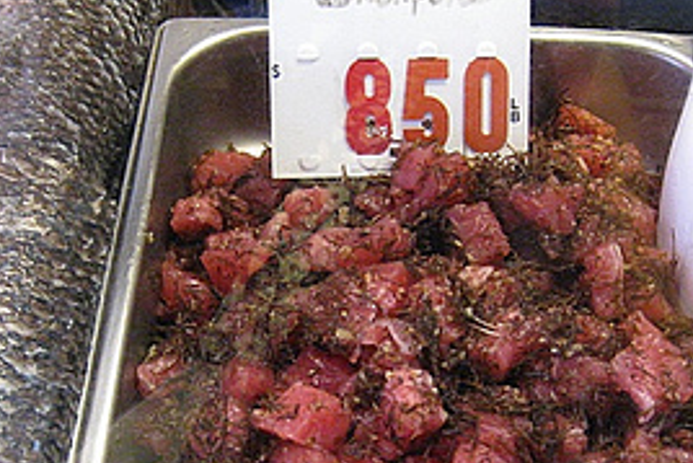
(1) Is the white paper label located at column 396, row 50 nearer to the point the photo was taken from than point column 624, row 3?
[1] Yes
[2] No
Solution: [1]
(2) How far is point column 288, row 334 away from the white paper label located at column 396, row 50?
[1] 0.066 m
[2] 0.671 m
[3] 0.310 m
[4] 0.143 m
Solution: [4]
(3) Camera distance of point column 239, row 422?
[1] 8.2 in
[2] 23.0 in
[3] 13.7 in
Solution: [2]
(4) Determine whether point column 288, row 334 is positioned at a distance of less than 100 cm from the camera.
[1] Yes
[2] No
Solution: [1]
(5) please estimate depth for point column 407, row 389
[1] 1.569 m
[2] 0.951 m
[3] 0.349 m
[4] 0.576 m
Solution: [4]
